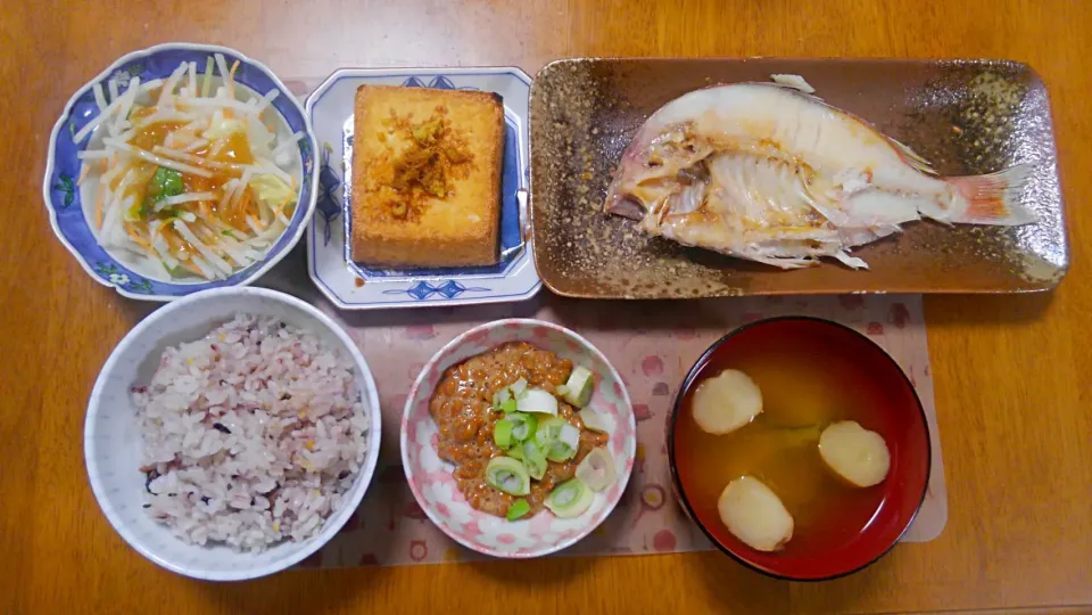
object width the bowl of multigrain rice near (232, 434): 13 centimetres
distance camera to the white ceramic bowl near (125, 436): 37 centimetres
the speckled glazed plate near (867, 90) tip-to-tip length: 26 centimetres
the white ceramic bowl near (125, 436) breadth: 12 centimetres
the white bowl with blue floral rim near (81, 196) - width: 12 centimetres
the red lacquer soup bowl near (788, 444) grasp width: 11 centimetres
the speckled glazed plate near (867, 90)-the white bowl with blue floral rim near (81, 196) closer to camera: The white bowl with blue floral rim
